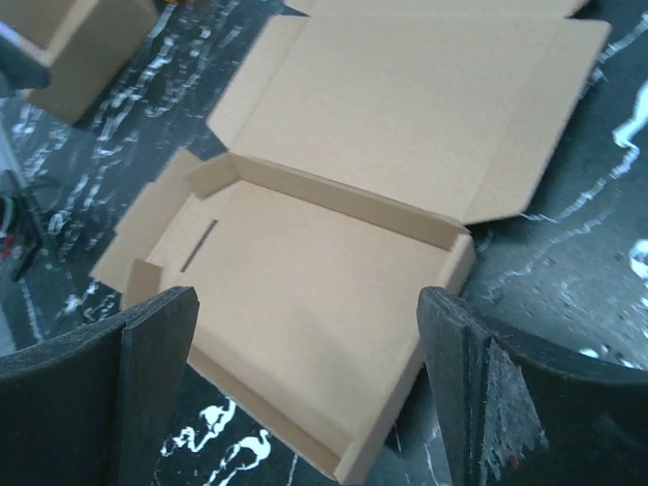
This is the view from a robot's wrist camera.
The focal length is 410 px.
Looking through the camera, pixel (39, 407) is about 7 centimeters away.
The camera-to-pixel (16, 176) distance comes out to 60 centimeters.
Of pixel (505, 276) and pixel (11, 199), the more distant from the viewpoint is pixel (11, 199).
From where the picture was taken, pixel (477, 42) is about 24 centimeters away.
